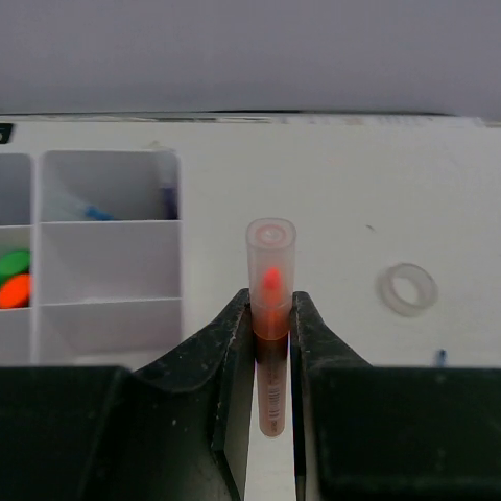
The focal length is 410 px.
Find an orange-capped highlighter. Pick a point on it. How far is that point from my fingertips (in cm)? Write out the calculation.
Where the fingertips would meet: pixel (274, 300), depth ≈ 14.9 cm
Orange-capped highlighter: pixel (12, 292), depth ≈ 26.4 cm
Forward = object depth - fingertip depth = 26.4 - 14.9 = 11.5 cm
Right of the fingertips ≈ -17.5 cm
Down from the fingertips ≈ 0.8 cm
Total distance = √(forward² + right² + down²) = √(11.5² + (-17.5)² + 0.8²) = 21.0 cm
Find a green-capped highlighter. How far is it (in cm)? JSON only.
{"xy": [6, 269], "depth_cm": 27.5}
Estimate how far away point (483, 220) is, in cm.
48.5
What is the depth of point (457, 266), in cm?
44.3
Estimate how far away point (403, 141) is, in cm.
54.2
